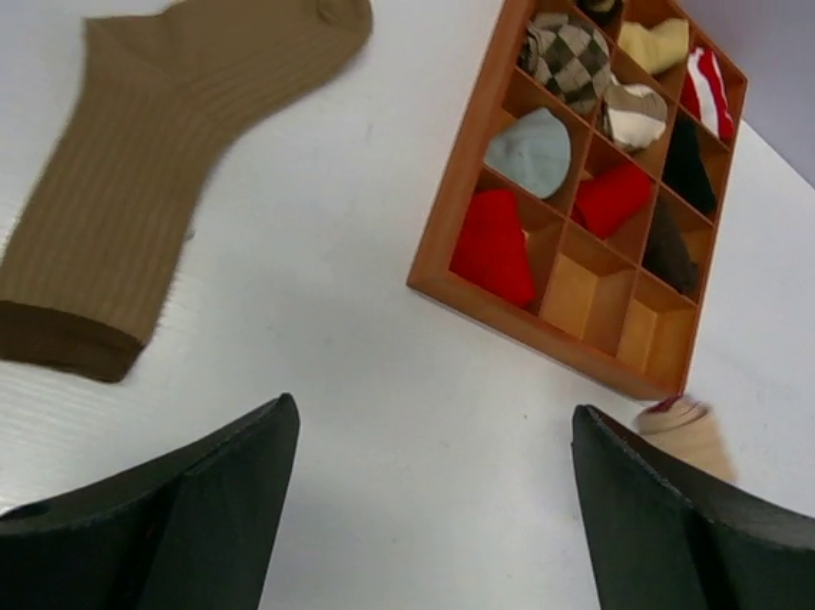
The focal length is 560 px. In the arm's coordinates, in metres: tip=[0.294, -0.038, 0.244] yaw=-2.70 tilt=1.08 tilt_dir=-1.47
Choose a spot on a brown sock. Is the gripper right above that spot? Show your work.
Brown sock: at (179, 79)
Where the gripper would land: (246, 406)
Gap right in the picture ≈ -0.051 m
Gap up in the picture ≈ 0.193 m
Picture right, in the arm's axes = (cos(yaw), sin(yaw)) = (cos(-2.70), sin(-2.70)) = (-0.904, -0.427)
Picture up, in the arm's axes = (-sin(yaw), cos(yaw)) = (0.427, -0.904)
Move = gap right × picture right + gap up × picture up = -0.051 × (-0.904, -0.427) + 0.193 × (0.427, -0.904) = (0.129, -0.153) m
Target = tip + move = (0.294, -0.038) + (0.129, -0.153) = (0.423, -0.191) m
Distance to move = √(0.129² + (-0.153)²) = 0.200 m
Lined up (within 0.02 m)? 0.200 ≥ 0.02, so no
